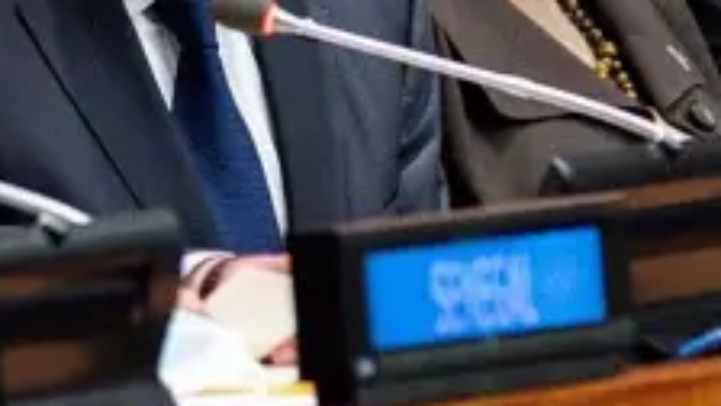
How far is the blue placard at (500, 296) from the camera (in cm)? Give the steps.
Edge pixels: (365, 302), (605, 274)
True size ≈ 16.7 cm
Apparent size = sqrt((605 - 365)^2 + (302 - 274)^2) = 242 px
Focal length ≈ 6520 px
Depth = focal length * true size / apparent size = 6520 * 16.7 / 242 = 449.9 cm
